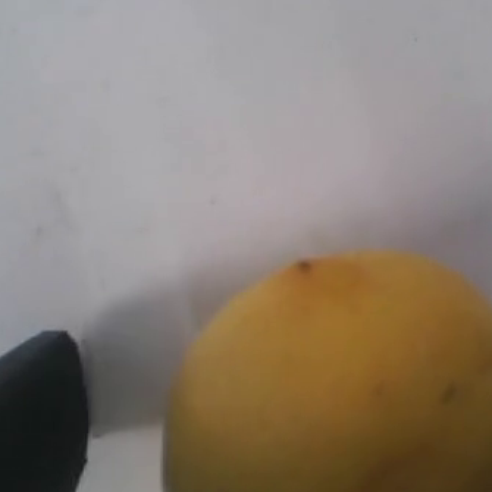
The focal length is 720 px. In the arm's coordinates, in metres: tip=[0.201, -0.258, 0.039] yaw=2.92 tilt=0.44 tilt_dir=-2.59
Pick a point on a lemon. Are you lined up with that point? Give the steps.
Lemon: pixel (369, 420)
Going straight down, the gripper lands at: (354, 381)
Offset right in the image ≈ -0.011 m (measured parallel to the ground, though from here the point appears right of the landing spot)
Offset up in the image ≈ 0.009 m (measured parallel to the ground, though from here the point appears below the landing spot)
Image right, in the arm's axes = (cos(yaw), sin(yaw)) = (cos(2.92), sin(2.92)) = (-0.976, 0.220)
Image up, in the arm's axes = (-sin(yaw), cos(yaw)) = (-0.220, -0.976)
Move = offset right * image right + offset up * image up = -0.011 * (-0.976, 0.220) + 0.009 * (-0.220, -0.976) = (0.009, -0.011) m
Goal = tip + move = (0.201, -0.258) + (0.009, -0.011) = (0.210, -0.269) m
Length of the move = sqrt(0.009^2 + (-0.011)^2) = 0.014 m
Lined up (within 0.02 m)? 0.014 < 0.02, so yes
